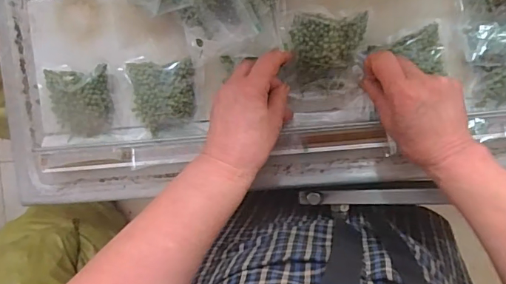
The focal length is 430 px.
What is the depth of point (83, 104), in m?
0.493
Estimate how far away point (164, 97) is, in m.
0.485
